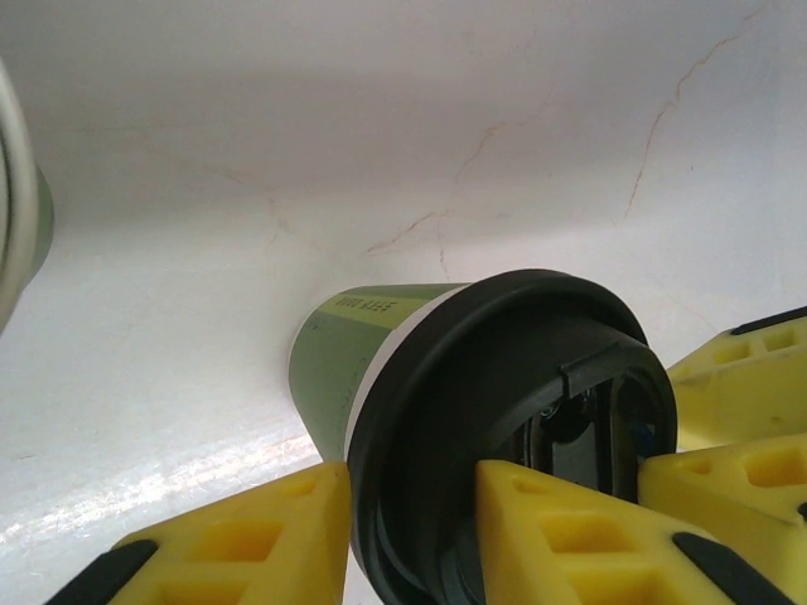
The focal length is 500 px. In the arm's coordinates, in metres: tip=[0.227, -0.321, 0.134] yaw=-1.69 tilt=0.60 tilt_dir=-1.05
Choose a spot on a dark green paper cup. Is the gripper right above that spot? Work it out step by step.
Dark green paper cup: at (347, 345)
Spot straight below the gripper: (412, 486)
Error right in the picture ~ 0.008 m (measured in the arm's xy plane; from this camera angle, the point appears left of the landing spot)
Error up in the picture ~ 0.017 m
Picture right, in the arm's axes = (cos(yaw), sin(yaw)) = (cos(-1.69), sin(-1.69)) = (-0.119, -0.993)
Picture up, in the arm's axes = (-sin(yaw), cos(yaw)) = (0.993, -0.119)
Move = error right * picture right + error up * picture up = 0.008 * (-0.119, -0.993) + 0.017 * (0.993, -0.119) = (0.016, -0.010) m
New position = tip + move = (0.227, -0.321) + (0.016, -0.010) = (0.243, -0.331) m
Distance to move = sqrt(0.016**2 + (-0.010)**2) = 0.019 m
Lined up (within 0.02 m)? 0.019 < 0.02, so yes
